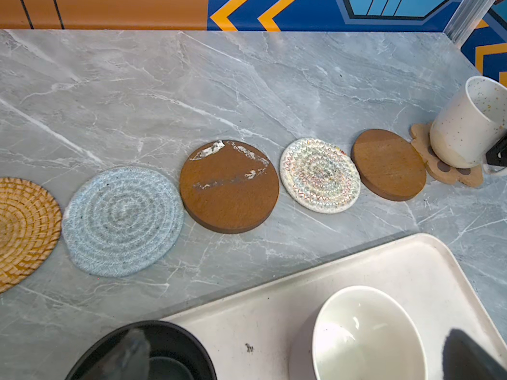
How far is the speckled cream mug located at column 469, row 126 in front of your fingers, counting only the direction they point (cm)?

32.7 cm

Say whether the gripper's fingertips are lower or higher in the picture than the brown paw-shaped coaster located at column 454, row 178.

Lower

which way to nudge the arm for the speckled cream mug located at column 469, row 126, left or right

Right

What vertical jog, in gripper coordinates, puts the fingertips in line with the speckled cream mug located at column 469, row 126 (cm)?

5.7 cm down

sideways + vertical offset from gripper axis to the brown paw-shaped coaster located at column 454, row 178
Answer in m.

0.236 m to the right and 0.142 m down

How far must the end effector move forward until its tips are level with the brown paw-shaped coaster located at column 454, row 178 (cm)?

35.3 cm

